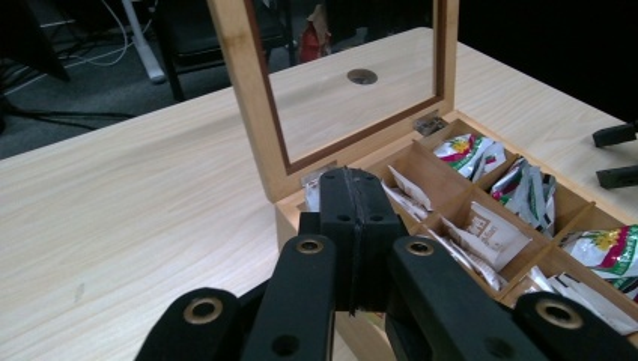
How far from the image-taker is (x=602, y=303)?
225 millimetres

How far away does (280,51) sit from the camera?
22.8cm

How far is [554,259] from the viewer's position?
0.241m

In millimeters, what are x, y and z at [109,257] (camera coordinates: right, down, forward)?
(-196, 72, 303)

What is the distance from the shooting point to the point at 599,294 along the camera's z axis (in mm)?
226

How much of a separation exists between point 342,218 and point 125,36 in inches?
82.95

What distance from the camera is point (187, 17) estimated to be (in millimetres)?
1146

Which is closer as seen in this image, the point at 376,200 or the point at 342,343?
the point at 376,200

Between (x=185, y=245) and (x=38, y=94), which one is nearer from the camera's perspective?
(x=185, y=245)

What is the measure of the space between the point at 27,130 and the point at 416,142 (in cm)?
170.0

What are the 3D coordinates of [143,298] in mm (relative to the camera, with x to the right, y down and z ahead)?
(-151, 101, 279)

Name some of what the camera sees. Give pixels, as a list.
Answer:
- packet (312, 197)

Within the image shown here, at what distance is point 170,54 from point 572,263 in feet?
3.884

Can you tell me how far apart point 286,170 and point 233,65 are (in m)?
0.087

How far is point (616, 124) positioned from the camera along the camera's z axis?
0.471 meters

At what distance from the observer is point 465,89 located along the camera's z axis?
0.521m

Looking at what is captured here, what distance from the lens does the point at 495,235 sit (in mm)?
265

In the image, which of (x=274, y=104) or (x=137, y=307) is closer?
(x=274, y=104)
